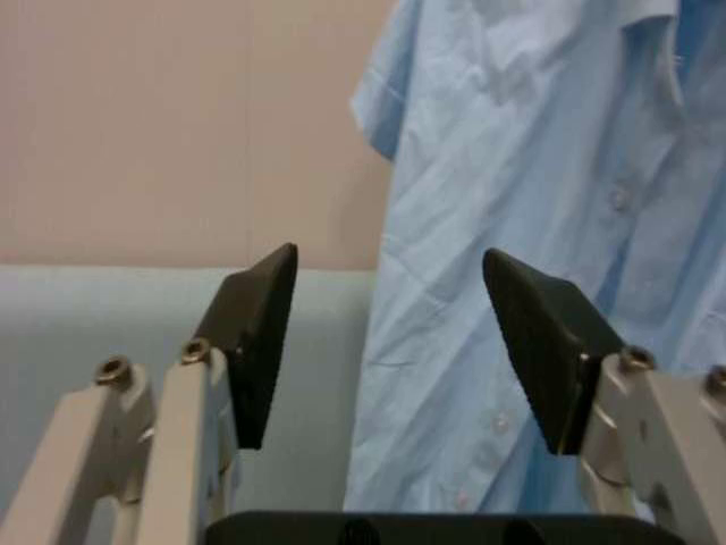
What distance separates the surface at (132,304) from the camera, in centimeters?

57.7 centimeters

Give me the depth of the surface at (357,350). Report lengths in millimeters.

660 millimeters

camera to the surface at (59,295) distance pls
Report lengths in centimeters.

57.0 centimeters

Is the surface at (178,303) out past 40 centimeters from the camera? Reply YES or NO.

YES

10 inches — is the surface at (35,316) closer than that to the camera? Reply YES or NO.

NO

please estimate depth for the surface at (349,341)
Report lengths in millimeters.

655 millimeters

